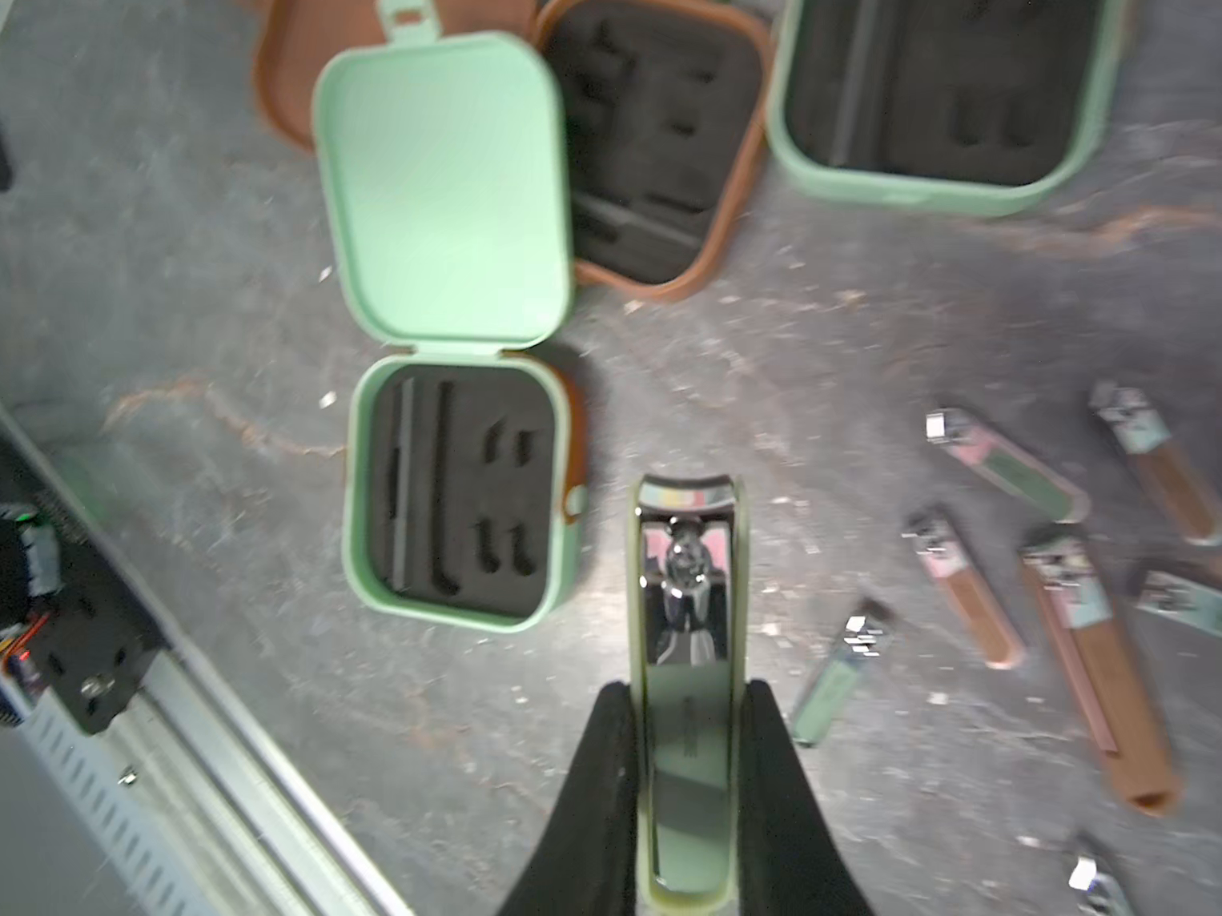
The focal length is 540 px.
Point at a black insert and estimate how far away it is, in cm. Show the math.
Pixel: (946, 50)
Edge pixels: (797, 43), (1085, 73)
Span in the image = sqrt((1085 - 797)^2 + (73 - 43)^2) = 290 px
True span ≈ 9.9 cm
Distance from the camera = focal length * true span / span in the image = 540 * 9.9 / 290 = 18.4 cm
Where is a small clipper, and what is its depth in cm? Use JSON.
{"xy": [956, 430], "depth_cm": 19.8}
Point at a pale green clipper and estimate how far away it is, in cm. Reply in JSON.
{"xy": [1175, 597], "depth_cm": 18.2}
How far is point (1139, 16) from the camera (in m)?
0.189
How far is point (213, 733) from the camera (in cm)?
28.7
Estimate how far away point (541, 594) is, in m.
0.229
